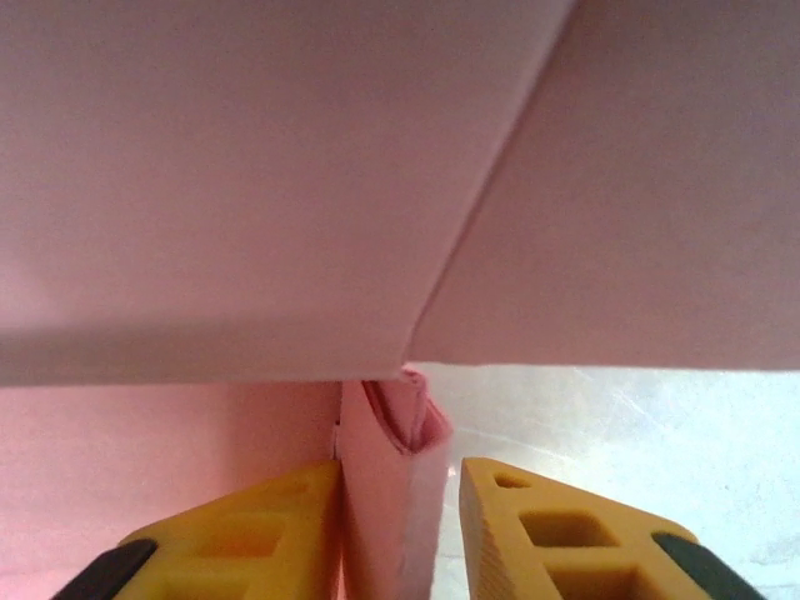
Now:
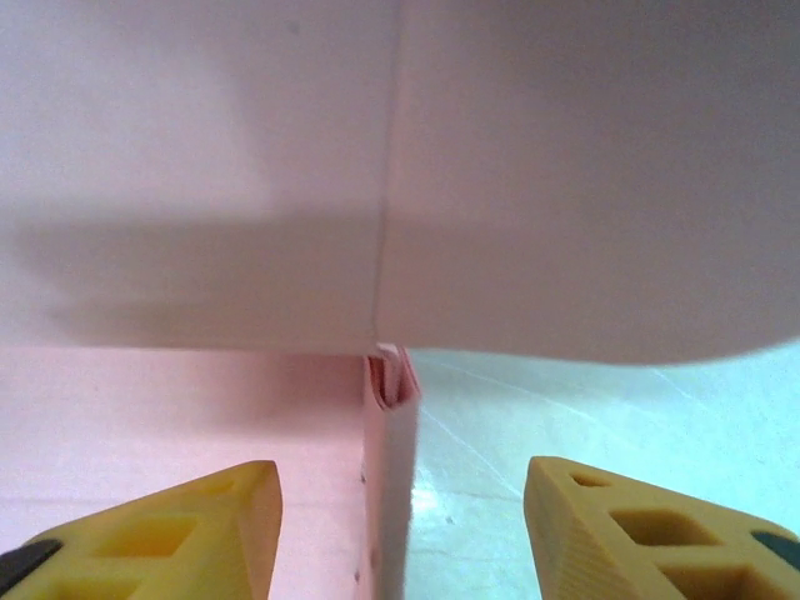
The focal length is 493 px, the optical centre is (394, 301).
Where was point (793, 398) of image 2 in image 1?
[755, 422]
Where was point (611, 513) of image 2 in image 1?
on the gripper
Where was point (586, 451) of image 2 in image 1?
hidden
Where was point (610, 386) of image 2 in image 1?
[591, 427]
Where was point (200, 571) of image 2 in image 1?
on the gripper
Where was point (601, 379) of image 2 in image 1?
[582, 419]
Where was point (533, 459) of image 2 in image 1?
on the gripper
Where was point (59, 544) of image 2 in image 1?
on the gripper
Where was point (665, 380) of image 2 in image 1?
[644, 415]
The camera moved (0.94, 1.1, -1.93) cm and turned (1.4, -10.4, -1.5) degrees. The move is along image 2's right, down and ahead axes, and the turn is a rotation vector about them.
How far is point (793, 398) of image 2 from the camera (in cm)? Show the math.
In image 1: (755, 422)
Lens distortion: small
With the camera's turn undone = (755, 422) rotated by (-1.4, 10.4, 1.5) degrees = (915, 470)
Parallax in x = 915 - 793 = 122 px
Pixels from centre = 915 - 394 = 521 px
Depth = (focal length * move right - pixels from centre * move ahead) / parallax = (493 * 0.94 - 521 * (-1.93)) / 122 = (463.42 - (-1005.53)) / 122 = 1468.95 / 122 = 12.0 cm
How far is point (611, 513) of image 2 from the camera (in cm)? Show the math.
In image 1: it moves with the camera, so can't triangulate
Depth by eye ≈ 6.9 cm
